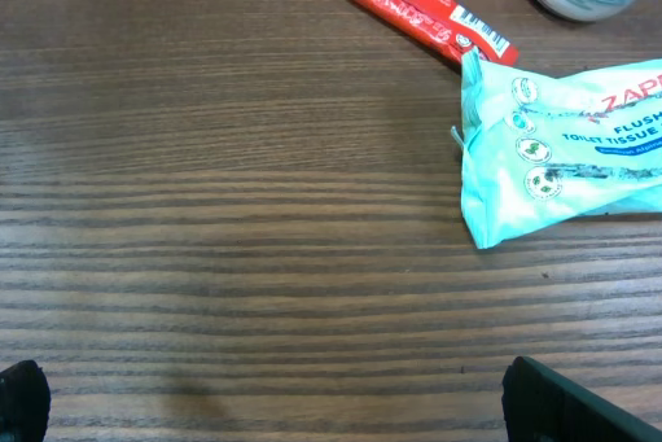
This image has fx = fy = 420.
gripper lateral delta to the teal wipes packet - right by 5 inches
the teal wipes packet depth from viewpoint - 7 inches
